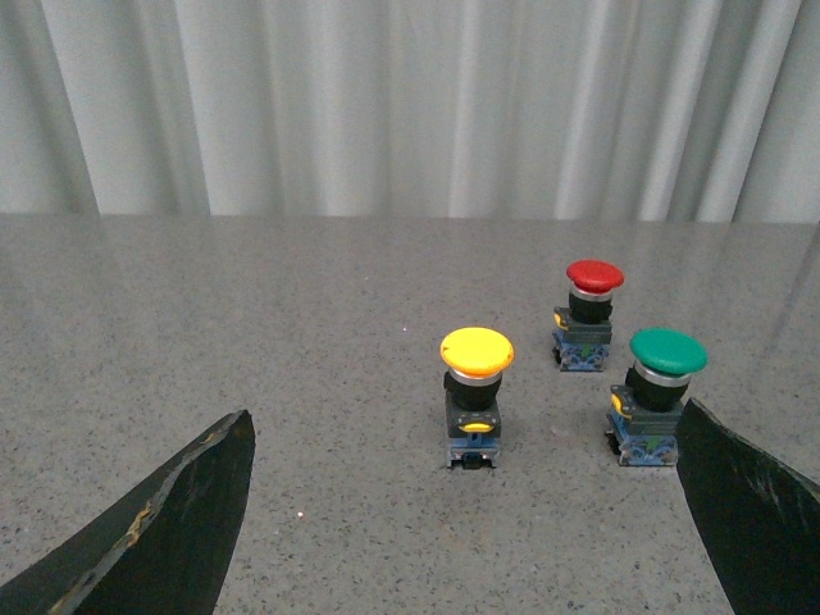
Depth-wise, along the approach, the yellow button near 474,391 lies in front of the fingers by 0.129 metres.
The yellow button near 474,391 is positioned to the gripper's right.
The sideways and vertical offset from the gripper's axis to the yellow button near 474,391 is 0.025 metres right and 0.095 metres down.
